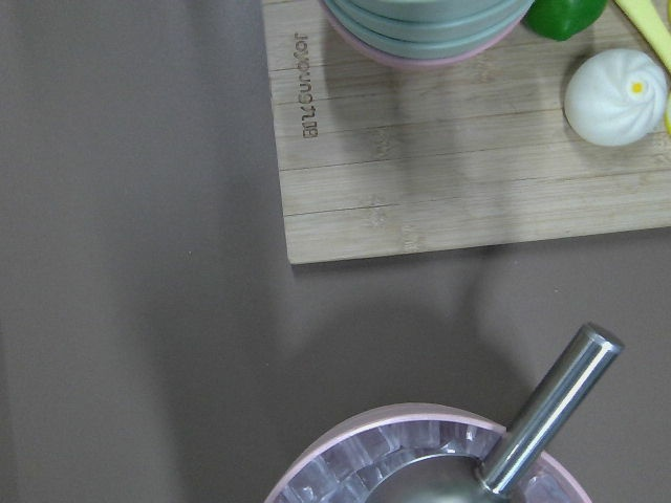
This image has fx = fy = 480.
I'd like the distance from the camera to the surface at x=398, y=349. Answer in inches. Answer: 13.6 in
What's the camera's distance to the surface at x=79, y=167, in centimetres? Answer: 34.7 cm
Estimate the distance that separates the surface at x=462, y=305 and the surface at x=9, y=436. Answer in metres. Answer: 0.341 m
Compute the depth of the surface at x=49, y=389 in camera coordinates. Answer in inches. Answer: 13.8 in
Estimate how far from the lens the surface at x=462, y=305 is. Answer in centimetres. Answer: 34.5 cm
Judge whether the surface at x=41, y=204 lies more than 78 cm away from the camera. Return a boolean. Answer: false
